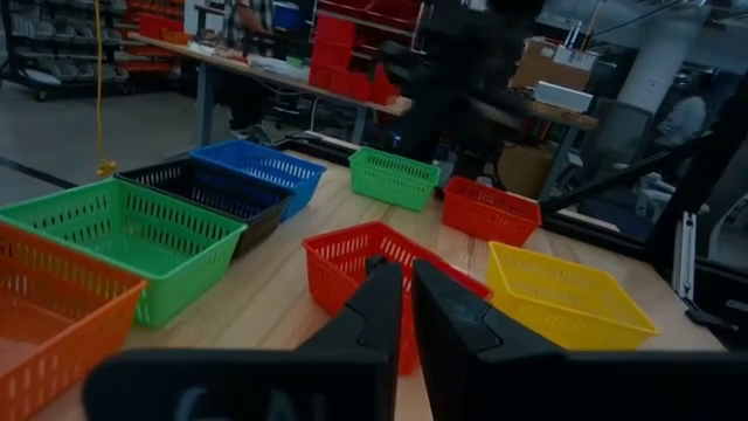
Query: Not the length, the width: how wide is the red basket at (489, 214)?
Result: 14.8 centimetres
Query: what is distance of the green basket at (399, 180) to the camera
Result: 65.0 centimetres
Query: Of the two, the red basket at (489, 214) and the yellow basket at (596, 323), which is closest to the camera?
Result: the yellow basket
